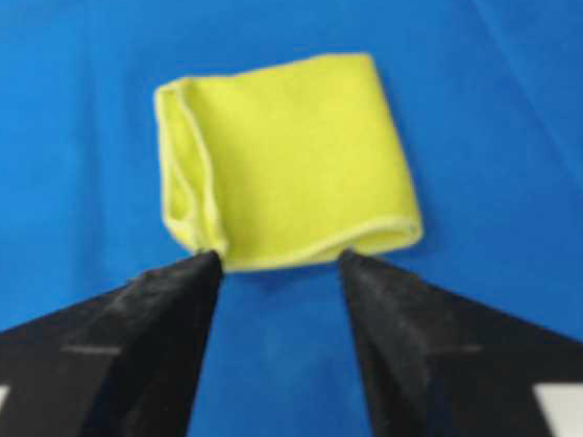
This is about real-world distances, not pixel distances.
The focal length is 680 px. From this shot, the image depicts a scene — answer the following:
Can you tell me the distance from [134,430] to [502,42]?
1.391 feet

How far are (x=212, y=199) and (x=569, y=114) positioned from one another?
23.0 cm

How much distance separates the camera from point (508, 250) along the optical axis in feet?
1.21

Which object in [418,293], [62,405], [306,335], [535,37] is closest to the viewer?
[62,405]

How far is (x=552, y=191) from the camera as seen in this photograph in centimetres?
39.0

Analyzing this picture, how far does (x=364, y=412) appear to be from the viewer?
0.33 metres

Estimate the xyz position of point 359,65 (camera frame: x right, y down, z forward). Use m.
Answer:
(0.044, -0.100, 0.447)

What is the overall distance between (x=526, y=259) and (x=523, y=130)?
0.312 ft

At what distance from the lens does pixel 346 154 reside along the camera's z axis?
406mm

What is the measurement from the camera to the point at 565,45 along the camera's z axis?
1.512ft

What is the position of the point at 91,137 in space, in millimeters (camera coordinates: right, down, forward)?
(-135, -55, 457)

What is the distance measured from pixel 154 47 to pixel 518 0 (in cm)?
26.7

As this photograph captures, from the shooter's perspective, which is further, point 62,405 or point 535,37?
point 535,37

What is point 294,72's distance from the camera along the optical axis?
0.45 meters

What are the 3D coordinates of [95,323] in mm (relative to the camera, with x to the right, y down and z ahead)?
(-28, 15, 97)

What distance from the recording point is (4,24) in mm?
543

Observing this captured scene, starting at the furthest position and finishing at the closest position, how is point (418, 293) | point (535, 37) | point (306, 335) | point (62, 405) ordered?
1. point (535, 37)
2. point (306, 335)
3. point (418, 293)
4. point (62, 405)

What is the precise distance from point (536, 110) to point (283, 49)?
7.06 inches

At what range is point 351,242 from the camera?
370 mm

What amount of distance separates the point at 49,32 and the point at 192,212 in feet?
0.84

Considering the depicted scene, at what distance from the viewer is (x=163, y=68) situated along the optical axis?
49.1 cm

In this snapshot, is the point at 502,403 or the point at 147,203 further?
the point at 147,203

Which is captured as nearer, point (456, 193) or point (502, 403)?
point (502, 403)
